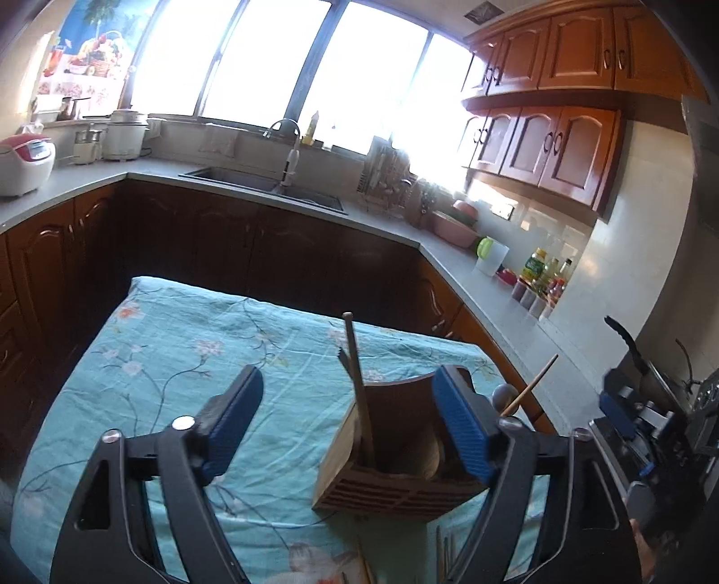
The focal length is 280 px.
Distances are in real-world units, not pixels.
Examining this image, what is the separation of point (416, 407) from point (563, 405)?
0.488 m

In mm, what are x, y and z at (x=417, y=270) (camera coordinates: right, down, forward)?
(312, -108, 1179)

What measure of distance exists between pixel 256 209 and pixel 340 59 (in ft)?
4.114

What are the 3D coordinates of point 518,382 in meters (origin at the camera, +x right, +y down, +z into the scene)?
(0.409, 0.209, 0.543)

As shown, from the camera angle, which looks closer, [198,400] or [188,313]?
[198,400]

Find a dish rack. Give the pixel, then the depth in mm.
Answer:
(386,179), 1414 mm

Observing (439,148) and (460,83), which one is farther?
(439,148)

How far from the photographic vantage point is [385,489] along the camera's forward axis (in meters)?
0.186

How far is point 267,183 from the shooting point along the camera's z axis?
1.366m

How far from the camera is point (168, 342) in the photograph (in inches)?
13.48

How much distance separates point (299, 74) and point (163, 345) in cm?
179.9

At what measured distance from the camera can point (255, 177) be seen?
4.700ft

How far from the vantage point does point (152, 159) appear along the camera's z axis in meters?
1.203

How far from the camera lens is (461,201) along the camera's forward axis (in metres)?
1.533

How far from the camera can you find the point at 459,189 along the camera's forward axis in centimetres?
172.2

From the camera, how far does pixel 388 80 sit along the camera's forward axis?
1.428 m

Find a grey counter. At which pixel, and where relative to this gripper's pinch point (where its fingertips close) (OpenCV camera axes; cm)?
[516, 314], offset (59.1, 3.4, 70.0)

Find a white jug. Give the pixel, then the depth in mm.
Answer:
[492,258], 1152 mm

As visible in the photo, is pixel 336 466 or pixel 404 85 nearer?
pixel 336 466

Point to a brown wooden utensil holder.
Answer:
[396, 467]

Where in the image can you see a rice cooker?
[22,162]

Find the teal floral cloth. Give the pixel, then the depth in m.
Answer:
(179,351), 0.340 m

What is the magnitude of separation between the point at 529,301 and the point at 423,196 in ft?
2.872
